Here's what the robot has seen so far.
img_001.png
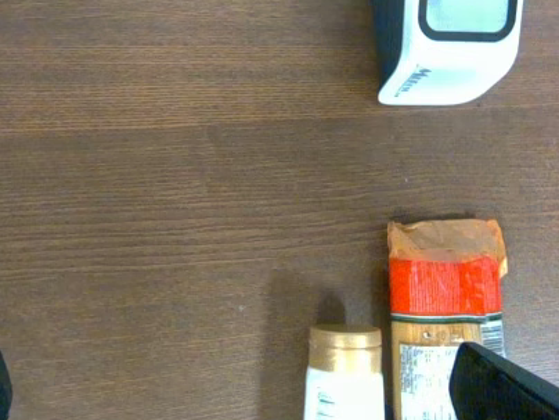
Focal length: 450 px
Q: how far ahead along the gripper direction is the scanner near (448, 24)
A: 262 millimeters.
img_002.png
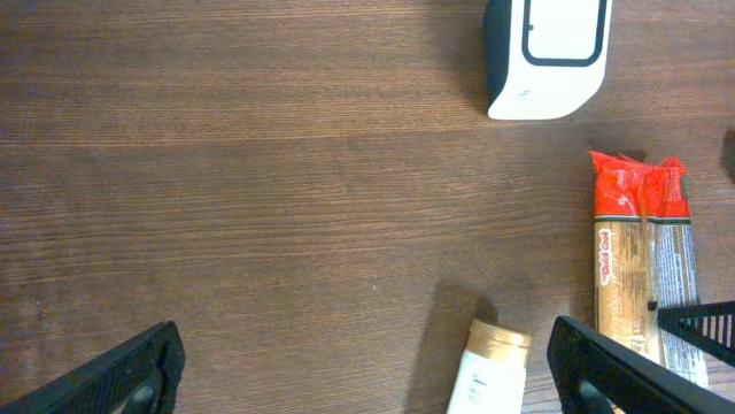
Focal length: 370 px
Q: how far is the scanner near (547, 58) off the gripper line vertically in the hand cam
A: Up 49 millimeters.
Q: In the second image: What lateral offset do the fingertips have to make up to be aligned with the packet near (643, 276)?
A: Right 241 millimeters.
